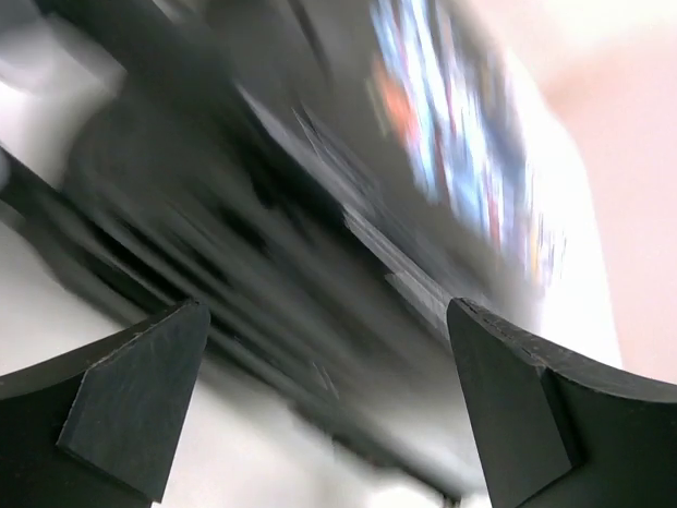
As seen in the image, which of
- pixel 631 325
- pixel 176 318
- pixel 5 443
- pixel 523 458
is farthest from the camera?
pixel 631 325

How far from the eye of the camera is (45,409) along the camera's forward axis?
68 mm

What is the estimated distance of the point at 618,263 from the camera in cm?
71.0

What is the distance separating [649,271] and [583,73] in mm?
344

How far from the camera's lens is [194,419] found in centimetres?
31.8

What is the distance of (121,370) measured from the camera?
9.1 cm

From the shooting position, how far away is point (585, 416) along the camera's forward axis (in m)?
0.064

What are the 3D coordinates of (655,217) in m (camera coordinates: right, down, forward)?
(0.524, -0.060, 0.684)

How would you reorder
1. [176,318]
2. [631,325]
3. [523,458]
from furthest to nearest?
[631,325]
[176,318]
[523,458]

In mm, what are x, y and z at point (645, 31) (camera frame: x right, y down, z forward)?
(462, -335, 626)

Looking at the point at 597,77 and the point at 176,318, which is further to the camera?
the point at 597,77

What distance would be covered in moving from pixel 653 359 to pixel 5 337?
0.813 meters

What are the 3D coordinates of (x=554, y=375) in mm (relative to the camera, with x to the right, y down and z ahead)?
(40, 23, 77)

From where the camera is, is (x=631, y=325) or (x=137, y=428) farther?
(x=631, y=325)

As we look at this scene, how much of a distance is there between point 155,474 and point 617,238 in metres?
0.813

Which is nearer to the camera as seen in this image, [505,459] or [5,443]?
[5,443]

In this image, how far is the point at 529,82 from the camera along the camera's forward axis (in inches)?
27.29

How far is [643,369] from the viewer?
0.657 meters

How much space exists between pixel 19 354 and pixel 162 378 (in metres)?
0.208

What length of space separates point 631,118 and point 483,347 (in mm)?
828

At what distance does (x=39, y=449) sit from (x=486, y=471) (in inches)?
3.99

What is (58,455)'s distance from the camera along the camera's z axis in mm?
71

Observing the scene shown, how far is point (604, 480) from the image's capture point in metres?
0.062
